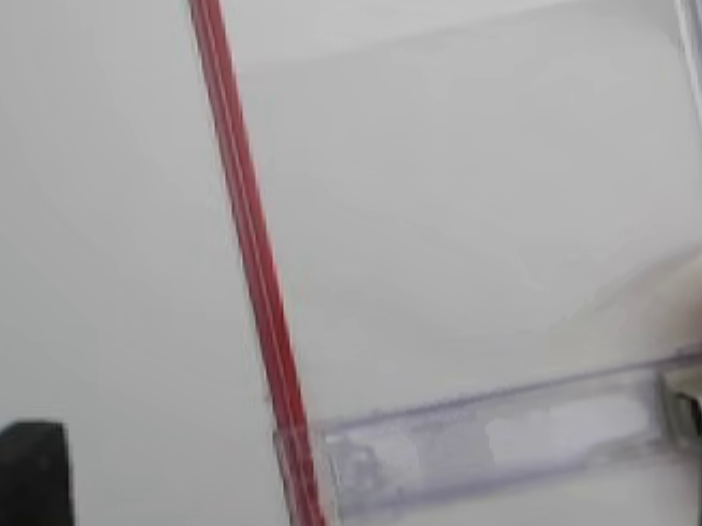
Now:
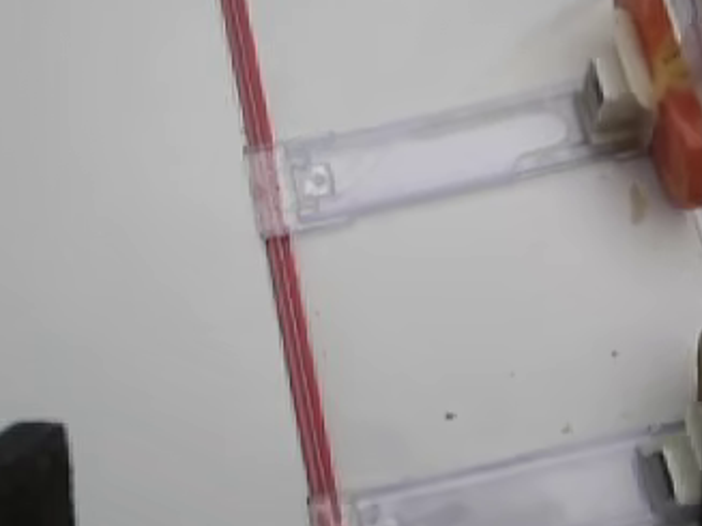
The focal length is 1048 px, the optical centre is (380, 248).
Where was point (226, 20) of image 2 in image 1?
[246, 262]
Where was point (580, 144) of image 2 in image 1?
[664, 442]
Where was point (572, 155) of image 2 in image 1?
[652, 450]
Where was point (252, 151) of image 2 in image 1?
[282, 433]
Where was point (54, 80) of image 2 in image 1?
[41, 331]
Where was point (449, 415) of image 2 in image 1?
out of view
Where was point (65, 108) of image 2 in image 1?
[57, 367]
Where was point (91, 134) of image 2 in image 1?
[91, 400]
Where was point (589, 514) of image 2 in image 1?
out of view
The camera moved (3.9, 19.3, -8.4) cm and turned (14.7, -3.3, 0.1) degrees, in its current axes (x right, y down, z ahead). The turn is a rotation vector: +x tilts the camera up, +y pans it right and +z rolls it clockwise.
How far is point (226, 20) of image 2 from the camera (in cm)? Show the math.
In image 1: (246, 262)
Lens distortion: small
With the camera's turn undone = (246, 262) rotated by (-14.7, 3.3, -0.1) degrees = (304, 537)
Disparity in y = 537 - 20 = 517 px
Pixels from centre = 537 - 248 = 289 px
Depth = (focal length * move down - pixels from centre * move ahead) / disparity = (1048 * 19.3 - 289 * (-8.4)) / 517 = (20226.4 - (-2427.6)) / 517 = 22654 / 517 = 43.8 cm
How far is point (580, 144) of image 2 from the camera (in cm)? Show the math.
In image 1: (664, 442)
Lens distortion: small
With the camera's turn undone = (664, 442) rotated by (-14.7, 3.3, -0.1) degrees = (759, 747)
Disparity in y = 747 - 144 = 603 px
Pixels from centre = 747 - 248 = 499 px
Depth = (focal length * move down - pixels from centre * move ahead) / disparity = (1048 * 19.3 - 499 * (-8.4)) / 603 = (20226.4 - (-4191.6)) / 603 = 24418 / 603 = 40.5 cm
